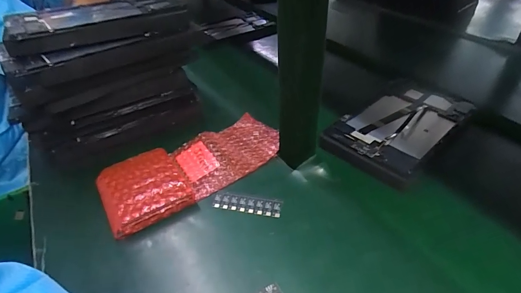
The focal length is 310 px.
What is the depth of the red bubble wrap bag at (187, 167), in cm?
47.6
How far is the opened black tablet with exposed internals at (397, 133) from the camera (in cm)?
52.4
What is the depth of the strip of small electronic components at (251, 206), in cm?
42.7
